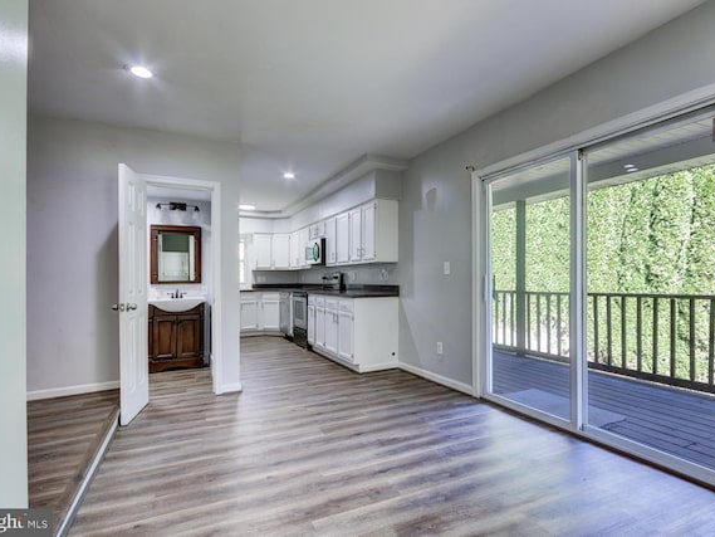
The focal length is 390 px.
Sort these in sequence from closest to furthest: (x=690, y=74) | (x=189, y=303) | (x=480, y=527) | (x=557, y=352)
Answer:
(x=480, y=527) < (x=690, y=74) < (x=557, y=352) < (x=189, y=303)

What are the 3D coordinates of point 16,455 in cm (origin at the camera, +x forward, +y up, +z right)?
(130, -62, -112)

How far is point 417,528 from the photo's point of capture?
1.76 m

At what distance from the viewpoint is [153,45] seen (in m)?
2.40

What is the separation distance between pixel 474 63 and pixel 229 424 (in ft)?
10.4

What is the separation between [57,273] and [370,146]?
3.22 meters

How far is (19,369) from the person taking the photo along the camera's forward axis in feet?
4.34

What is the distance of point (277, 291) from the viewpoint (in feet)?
24.7

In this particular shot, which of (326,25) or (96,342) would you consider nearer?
(326,25)

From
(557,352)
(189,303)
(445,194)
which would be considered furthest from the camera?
(189,303)

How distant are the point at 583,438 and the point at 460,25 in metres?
2.80

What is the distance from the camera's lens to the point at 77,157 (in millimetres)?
3538

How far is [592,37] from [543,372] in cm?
274

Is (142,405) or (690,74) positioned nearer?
(690,74)

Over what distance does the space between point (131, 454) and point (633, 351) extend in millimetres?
4147

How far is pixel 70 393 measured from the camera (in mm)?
3522

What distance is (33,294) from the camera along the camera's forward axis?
11.3 feet

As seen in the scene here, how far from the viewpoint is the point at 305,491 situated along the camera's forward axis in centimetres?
208

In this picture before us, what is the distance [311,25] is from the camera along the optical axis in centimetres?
221

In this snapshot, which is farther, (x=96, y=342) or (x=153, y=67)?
(x=96, y=342)

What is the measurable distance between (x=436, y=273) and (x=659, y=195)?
82.1 inches

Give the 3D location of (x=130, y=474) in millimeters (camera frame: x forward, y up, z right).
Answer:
(2289, -1200, -1321)

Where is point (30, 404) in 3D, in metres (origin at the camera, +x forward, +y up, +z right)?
(3.30, -1.13, -2.71)
